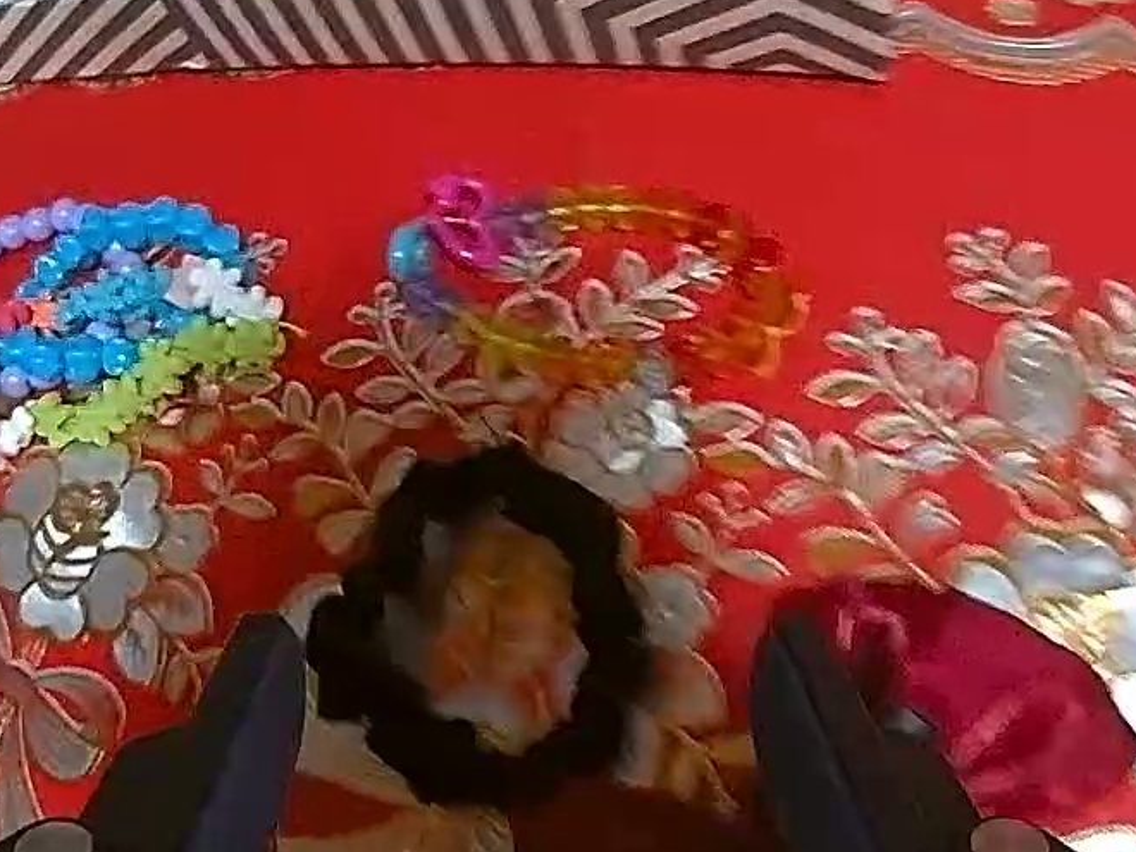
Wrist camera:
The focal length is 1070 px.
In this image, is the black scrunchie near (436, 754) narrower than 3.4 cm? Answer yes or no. No.
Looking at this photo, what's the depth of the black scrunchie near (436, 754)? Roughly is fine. About 18 cm.
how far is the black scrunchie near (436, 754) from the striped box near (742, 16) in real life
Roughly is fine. About 16 cm.
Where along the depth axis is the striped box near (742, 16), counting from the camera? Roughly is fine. About 22 cm.
